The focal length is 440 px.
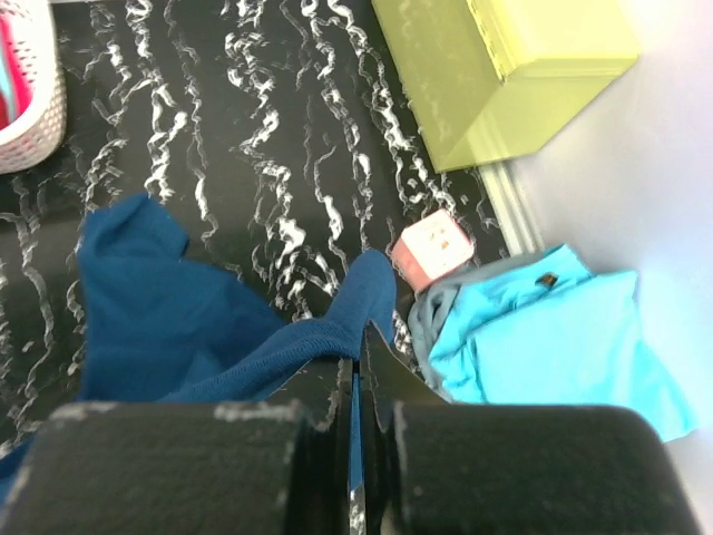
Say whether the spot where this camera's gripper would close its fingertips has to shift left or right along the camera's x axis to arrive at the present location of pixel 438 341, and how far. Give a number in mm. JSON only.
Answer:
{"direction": "right", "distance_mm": 82}

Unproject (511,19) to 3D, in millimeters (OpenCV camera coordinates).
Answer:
(132, -220, 376)

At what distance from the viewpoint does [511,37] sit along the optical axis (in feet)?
1.23

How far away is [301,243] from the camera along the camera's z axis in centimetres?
50.3

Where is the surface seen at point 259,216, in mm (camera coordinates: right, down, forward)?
(-117, -64, 502)

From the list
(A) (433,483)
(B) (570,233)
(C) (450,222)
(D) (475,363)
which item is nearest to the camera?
(A) (433,483)

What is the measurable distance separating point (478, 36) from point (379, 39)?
0.759 feet

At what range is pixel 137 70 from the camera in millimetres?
524

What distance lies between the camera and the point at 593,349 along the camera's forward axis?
0.46m

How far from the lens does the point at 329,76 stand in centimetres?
56.8

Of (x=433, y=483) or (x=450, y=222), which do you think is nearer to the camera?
(x=433, y=483)

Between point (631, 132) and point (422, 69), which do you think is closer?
point (631, 132)

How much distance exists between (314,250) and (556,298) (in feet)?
0.87

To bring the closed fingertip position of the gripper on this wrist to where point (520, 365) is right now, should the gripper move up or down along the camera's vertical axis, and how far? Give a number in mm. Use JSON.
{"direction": "down", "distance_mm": 71}

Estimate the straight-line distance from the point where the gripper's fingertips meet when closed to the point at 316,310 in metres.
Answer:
0.34

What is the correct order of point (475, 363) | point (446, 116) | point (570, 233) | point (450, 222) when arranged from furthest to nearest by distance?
point (570, 233)
point (446, 116)
point (450, 222)
point (475, 363)

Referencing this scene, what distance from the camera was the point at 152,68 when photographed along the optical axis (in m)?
0.53

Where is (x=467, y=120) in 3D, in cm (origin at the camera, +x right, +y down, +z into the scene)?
(11.3, -16.1, 46.3)

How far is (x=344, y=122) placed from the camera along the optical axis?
55.4cm

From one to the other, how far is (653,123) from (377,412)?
1.591ft

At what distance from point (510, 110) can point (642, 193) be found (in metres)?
0.17

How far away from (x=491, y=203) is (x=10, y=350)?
55.5 centimetres

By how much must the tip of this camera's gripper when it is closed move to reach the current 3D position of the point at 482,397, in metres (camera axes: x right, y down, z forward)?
(0.122, 0.104, 0.280)

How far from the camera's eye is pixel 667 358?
47.2cm

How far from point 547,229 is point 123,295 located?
52.4 centimetres

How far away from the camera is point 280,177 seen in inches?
20.45

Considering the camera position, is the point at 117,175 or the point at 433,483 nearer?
the point at 433,483
